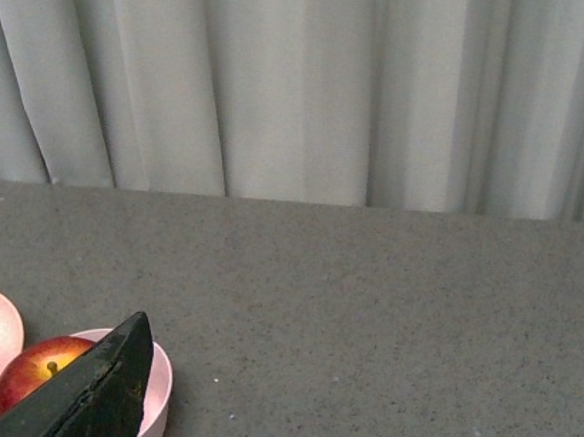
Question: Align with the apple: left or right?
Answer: left

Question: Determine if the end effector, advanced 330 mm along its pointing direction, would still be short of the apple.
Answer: no

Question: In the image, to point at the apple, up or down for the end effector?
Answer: down

